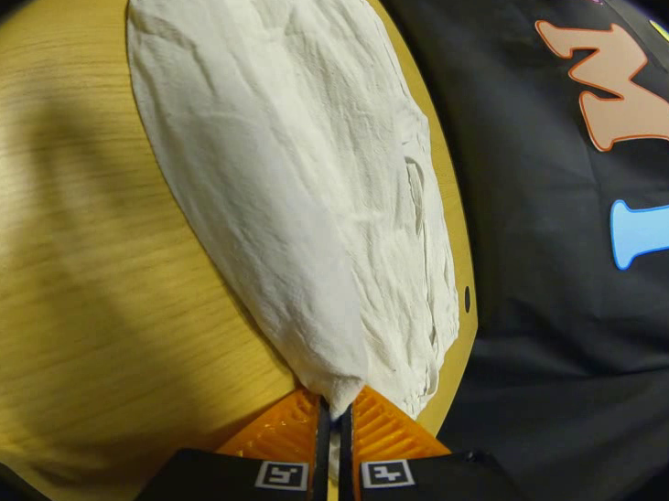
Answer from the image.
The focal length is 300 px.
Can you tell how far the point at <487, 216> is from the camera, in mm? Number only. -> 599
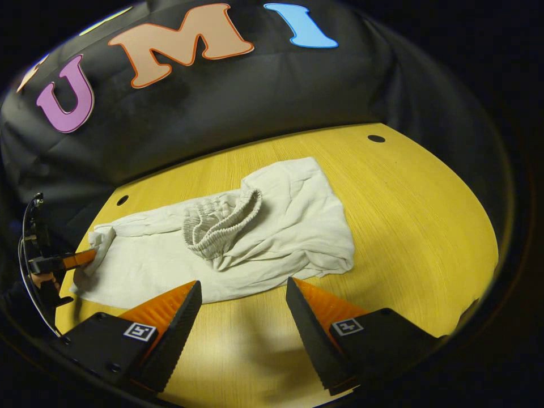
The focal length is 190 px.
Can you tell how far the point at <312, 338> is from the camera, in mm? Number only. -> 75
